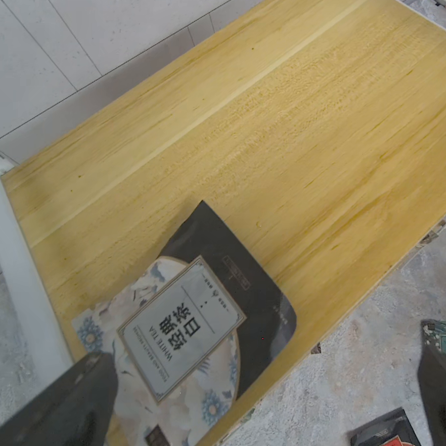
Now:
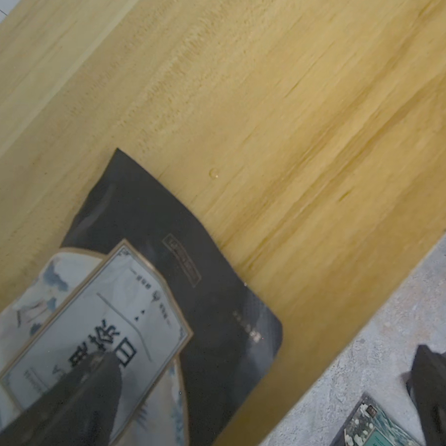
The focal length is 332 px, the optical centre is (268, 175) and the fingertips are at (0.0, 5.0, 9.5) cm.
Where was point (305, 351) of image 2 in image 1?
[307, 331]
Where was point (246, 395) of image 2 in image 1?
[277, 354]
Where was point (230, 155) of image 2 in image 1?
[270, 215]
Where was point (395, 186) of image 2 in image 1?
[361, 245]
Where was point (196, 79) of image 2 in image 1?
[251, 167]
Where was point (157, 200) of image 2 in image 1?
[224, 234]
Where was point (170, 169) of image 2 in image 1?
[231, 217]
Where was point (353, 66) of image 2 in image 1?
[344, 178]
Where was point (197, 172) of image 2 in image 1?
[248, 222]
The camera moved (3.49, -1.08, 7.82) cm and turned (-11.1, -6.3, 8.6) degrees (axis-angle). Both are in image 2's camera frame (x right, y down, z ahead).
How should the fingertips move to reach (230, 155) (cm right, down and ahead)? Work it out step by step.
Same point in image 1: (270, 215)
Lens distortion: small
With the camera's turn undone = (270, 215) rotated by (11.1, 6.3, -8.6) degrees = (308, 147)
Disparity in x = 308 − 230 = 78 px
Pixels from centre = 308 − 268 = 40 px
Depth = (focal length × move right − pixels from centre × move ahead) ÷ disparity = (332 × 3.49 − 40 × 7.82) ÷ 78 = (1158.68 − 312.8) ÷ 78 = 845.88 ÷ 78 = 10.8 cm
Right of the camera = (x − centre x) × depth ÷ focal length = (230 − 268) × 10.8 ÷ 332 = -1.2 cm
Down from the camera = (y − centre y) × depth ÷ focal length = (155 − 175) × 10.8 ÷ 332 = -0.7 cm
Offset = (right, down, depth) − fingertips = (-1.2, -0.7, 10.8) − (0.0, 5.0, 9.5) = (-1.2, -5.7, 1.3) cm
Is that point where the fingertips would close? no
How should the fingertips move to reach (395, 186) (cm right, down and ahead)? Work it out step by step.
Same point in image 1: (361, 245)
Lens distortion: small, but non-square pixels can throw off triangulation
Depth ≈ 9.5 cm
Right of the camera = (x − centre x) × depth ÷ focal length = (395 − 268) × 9.5 ÷ 332 = 3.6 cm
Down from the camera = (y − centre y) × depth ÷ focal length = (186 − 175) × 9.5 ÷ 332 = 0.3 cm
Offset = (right, down, depth) − fingertips = (3.6, 0.3, 9.5) − (0.0, 5.0, 9.5) = (3.6, -4.7, 0.0) cm
Is that point where the fingertips would close? no
